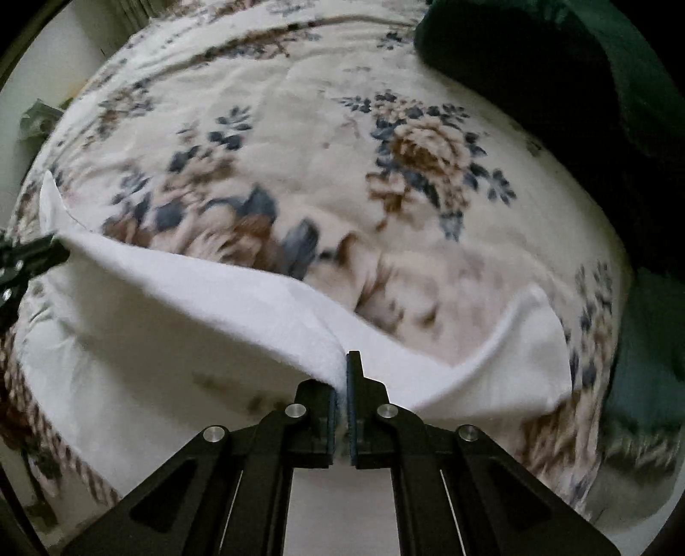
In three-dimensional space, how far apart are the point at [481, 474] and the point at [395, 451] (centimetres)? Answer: 2.5
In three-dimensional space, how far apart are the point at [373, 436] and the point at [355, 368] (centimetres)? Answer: 3.5
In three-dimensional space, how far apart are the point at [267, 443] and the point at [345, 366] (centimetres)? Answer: 5.0
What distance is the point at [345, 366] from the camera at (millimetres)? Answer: 104
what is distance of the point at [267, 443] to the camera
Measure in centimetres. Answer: 6.1
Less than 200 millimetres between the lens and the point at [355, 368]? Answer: yes
